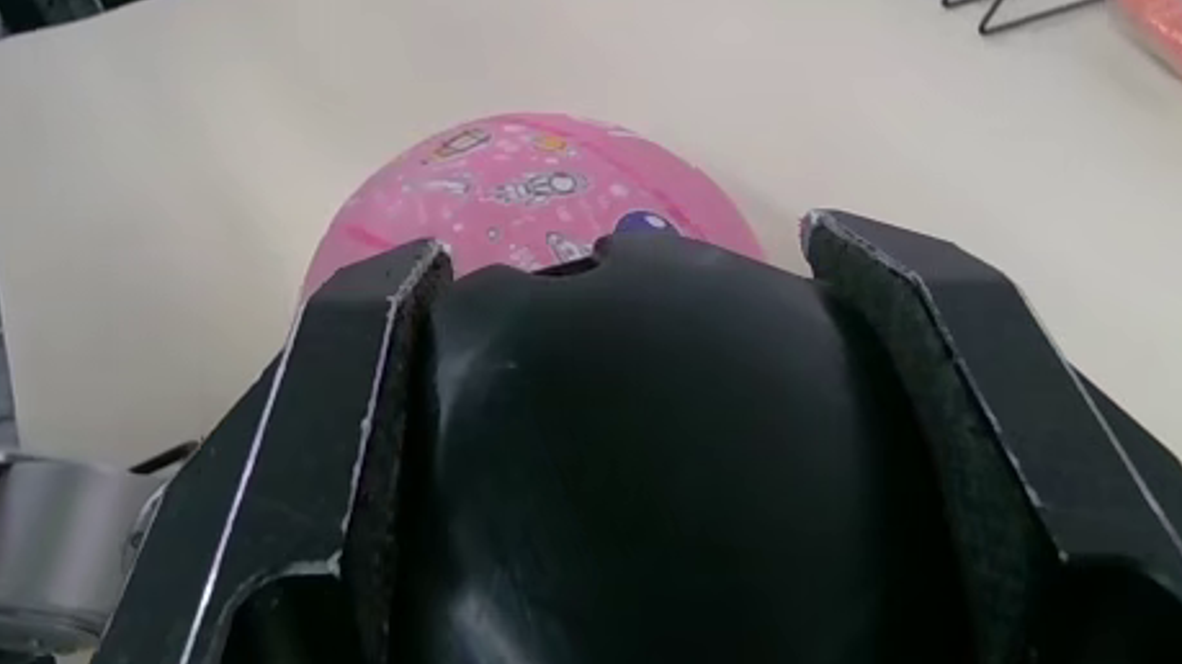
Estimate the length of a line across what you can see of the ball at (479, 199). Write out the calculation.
True size ≈ 13.1 cm
Opposite edges: (338, 212), (710, 179)
Size in pixels = √((710 - 338)² + (212 - 179)²) = 373 px
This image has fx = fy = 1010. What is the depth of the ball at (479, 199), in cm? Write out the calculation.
Depth = focal length · true size / size in pixels = 1010 · 13.1 / 373 = 35.5 cm
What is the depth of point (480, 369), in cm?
7.5
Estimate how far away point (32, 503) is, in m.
0.33
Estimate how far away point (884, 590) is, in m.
0.07
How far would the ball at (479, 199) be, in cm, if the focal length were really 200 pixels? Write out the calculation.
Depth = focal length · true size / size in pixels = 200 · 13.1 / 373 = 7.0 cm
